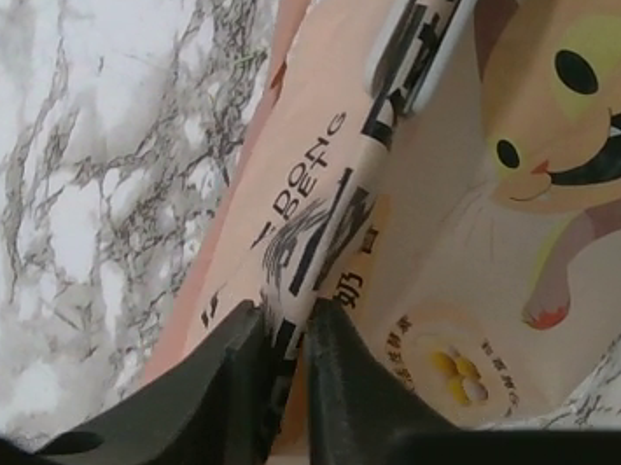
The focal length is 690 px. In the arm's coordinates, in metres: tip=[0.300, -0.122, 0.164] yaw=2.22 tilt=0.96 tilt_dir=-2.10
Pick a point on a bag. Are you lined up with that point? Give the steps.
Bag: at (529, 212)
Going straight down, the gripper lands at: (471, 271)
Offset right in the image ≈ 0.042 m
Offset up in the image ≈ 0.024 m
Image right, in the arm's axes = (cos(yaw), sin(yaw)) = (cos(2.22), sin(2.22)) = (-0.605, 0.797)
Image up, in the arm's axes = (-sin(yaw), cos(yaw)) = (-0.797, -0.605)
Move = offset right * image right + offset up * image up = 0.042 * (-0.605, 0.797) + 0.024 * (-0.797, -0.605) = (-0.045, 0.019) m
Goal = tip + move = (0.300, -0.122) + (-0.045, 0.019) = (0.255, -0.103) m
Length of the move = sqrt((-0.045)^2 + 0.019^2) = 0.049 m
Lined up (within 0.02 m)? 0.049 >= 0.02, so no
